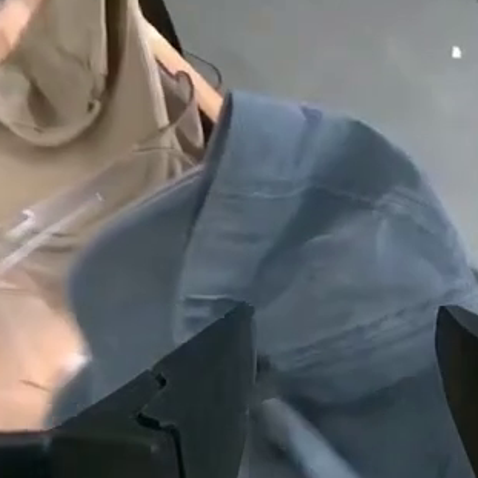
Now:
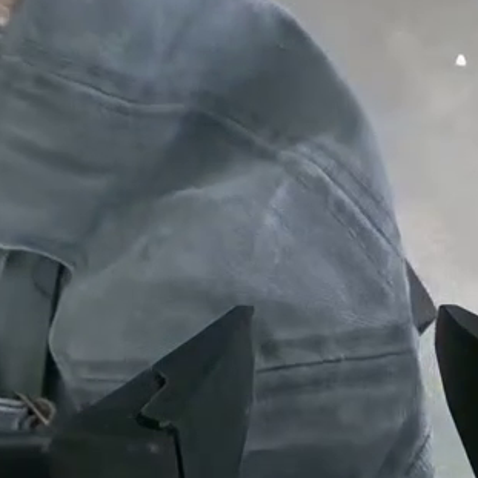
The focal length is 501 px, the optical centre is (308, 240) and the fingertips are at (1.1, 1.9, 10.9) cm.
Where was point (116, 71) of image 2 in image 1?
[270, 180]
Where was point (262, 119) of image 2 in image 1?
[351, 182]
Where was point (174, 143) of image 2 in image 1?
[301, 209]
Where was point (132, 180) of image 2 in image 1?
[279, 239]
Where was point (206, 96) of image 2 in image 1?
[316, 177]
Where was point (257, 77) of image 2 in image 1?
[345, 160]
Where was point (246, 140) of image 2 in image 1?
[347, 197]
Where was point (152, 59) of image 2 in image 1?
[288, 167]
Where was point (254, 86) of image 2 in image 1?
[344, 165]
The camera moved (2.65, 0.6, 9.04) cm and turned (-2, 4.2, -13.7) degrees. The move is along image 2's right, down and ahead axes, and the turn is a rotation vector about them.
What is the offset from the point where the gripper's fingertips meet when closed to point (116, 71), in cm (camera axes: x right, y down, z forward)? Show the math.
Same point in image 1: (270, 180)
Lens distortion: small
Corrected for the turn = (270, 180) rotated by (2, -4.2, 13.7) degrees = (250, 150)
Disparity in x = 250 − 116 = 134 px
Pixels from centre = 250 − 308 = -58 px
Depth = (focal length × move right − pixels from centre × move ahead) / disparity = (501 × 2.65 − (-58) × 9.04) / 134 = (1327.65 − (-524.32)) / 134 = 1851.97 / 134 = 13.8 cm
Right of the camera = (x − centre x) × depth / focal length = (116 − 308) × 13.8 / 501 = -5.3 cm
Down from the camera = (y − centre y) × depth / focal length = (71 − 240) × 13.8 / 501 = -4.7 cm
From the fingertips = (right, down, depth) − fingertips = (-5.3, -4.7, 13.8) − (1.1, 1.9, 10.9) = (-6.4, -6.6, 2.9) cm
Would the fingertips close on that exact spot? no
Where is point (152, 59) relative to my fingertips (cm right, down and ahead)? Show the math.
Same point in image 1: (288, 167)
Lens distortion: small
Corrected for the turn = (288, 167) rotated by (2, -4.2, 13.7) degrees = (271, 142)
Disparity in x = 271 − 152 = 119 px
Pixels from centre = 271 − 308 = -37 px
Depth = (focal length × move right − pixels from centre × move ahead) / disparity = (501 × 2.65 − (-37) × 9.04) / 119 = (1327.65 − (-334.48)) / 119 = 1662.13 / 119 = 14.0 cm
Right of the camera = (x − centre x) × depth / focal length = (152 − 308) × 14.0 / 501 = -4.4 cm
Down from the camera = (y − centre y) × depth / focal length = (59 − 240) × 14.0 / 501 = -5.1 cm
From the fingertips = (right, down, depth) − fingertips = (-4.4, -5.1, 14.0) − (1.1, 1.9, 10.9) = (-5.5, -7.0, 3.1) cm
Would the fingertips close on that exact spot? no
